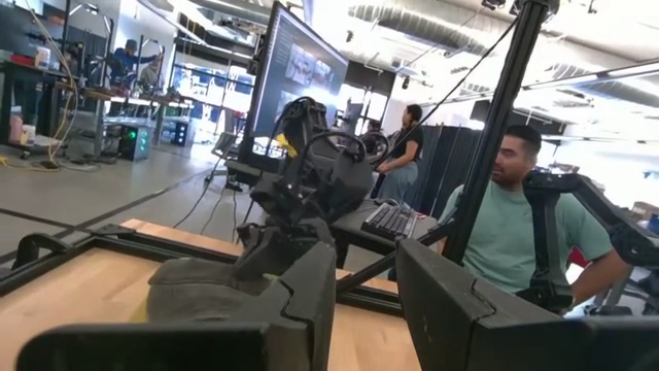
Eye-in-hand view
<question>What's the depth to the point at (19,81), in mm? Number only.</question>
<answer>3551</answer>
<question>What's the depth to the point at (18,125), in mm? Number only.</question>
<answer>3527</answer>
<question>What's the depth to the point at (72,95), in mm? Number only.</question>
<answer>3899</answer>
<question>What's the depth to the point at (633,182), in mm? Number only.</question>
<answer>4202</answer>
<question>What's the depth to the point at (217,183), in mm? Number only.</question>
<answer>4518</answer>
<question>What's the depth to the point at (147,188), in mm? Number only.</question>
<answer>3745</answer>
